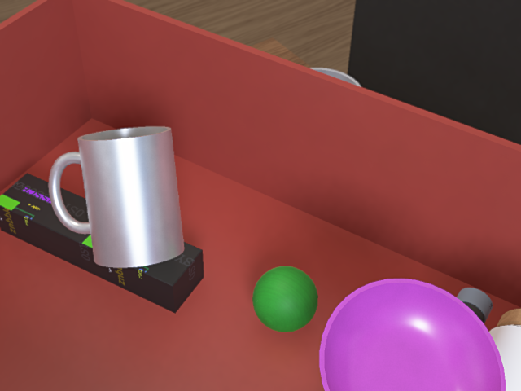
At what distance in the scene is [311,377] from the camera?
2.164 ft

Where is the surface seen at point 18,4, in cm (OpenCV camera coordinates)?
(-78.8, -62.1, 256.9)

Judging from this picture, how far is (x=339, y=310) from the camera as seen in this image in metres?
0.50

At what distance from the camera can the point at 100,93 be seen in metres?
0.86

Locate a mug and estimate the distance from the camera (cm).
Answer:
[125,195], 62.5 cm

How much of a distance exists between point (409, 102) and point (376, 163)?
16.62 inches

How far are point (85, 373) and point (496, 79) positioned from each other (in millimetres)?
594

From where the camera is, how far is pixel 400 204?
0.72m

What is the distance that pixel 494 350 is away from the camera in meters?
0.51

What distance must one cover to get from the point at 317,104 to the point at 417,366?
268 millimetres

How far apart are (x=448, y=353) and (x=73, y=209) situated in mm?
379

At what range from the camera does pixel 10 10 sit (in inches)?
99.98

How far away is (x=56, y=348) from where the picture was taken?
67.6 cm

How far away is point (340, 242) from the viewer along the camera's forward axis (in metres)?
0.77

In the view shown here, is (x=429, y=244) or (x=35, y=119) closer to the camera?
(x=429, y=244)

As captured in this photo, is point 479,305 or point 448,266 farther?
point 448,266

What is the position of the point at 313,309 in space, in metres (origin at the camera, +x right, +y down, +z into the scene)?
(0.045, 0.097, 0.669)

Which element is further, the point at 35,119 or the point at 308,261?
the point at 35,119
